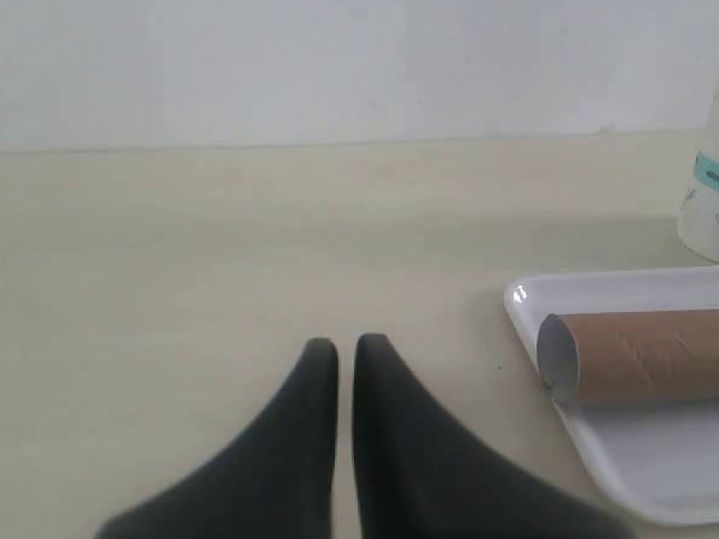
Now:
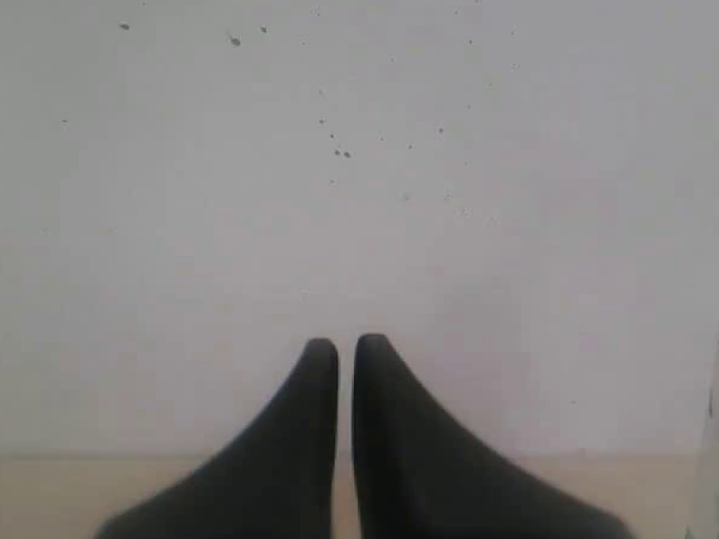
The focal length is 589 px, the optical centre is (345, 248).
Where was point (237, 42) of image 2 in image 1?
out of view
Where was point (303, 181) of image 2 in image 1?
out of view
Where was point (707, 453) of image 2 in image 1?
out of view
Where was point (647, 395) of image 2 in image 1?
[684, 61]
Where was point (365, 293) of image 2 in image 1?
out of view
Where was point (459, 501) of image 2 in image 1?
on the gripper
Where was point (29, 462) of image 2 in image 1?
[102, 150]
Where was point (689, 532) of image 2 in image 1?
[701, 149]
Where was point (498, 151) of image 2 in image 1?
out of view
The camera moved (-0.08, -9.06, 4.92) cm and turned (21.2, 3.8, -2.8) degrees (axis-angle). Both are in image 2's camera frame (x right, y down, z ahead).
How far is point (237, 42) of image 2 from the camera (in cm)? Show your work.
Match in image 1: out of view, so can't triangulate
Depth ≈ 50.4 cm
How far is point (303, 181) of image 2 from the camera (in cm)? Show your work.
Match in image 1: out of view, so can't triangulate
Depth ≈ 53.8 cm
